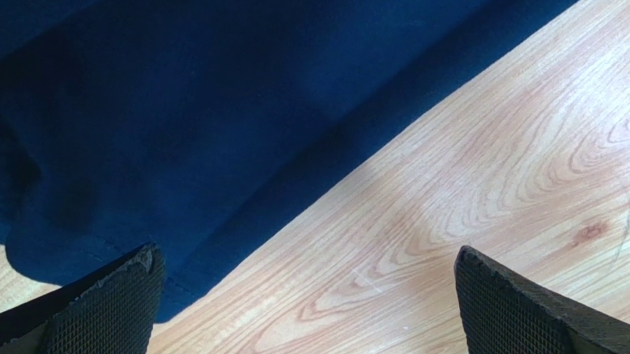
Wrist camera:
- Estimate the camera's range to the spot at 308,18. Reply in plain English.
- The camera is separated from the spot at 308,18 by 5 inches.
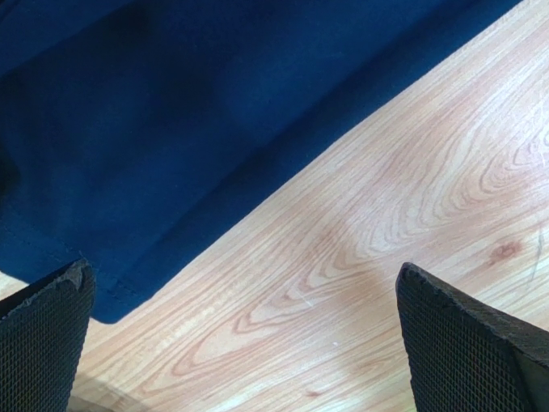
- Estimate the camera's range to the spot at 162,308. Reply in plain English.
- The camera is separated from the spot at 162,308 by 9 inches.
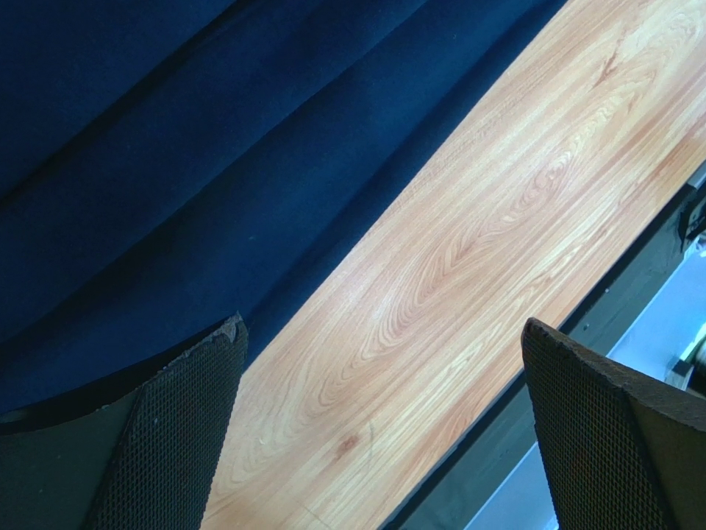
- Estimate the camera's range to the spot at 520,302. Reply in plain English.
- The camera is separated from the spot at 520,302 by 13 inches.
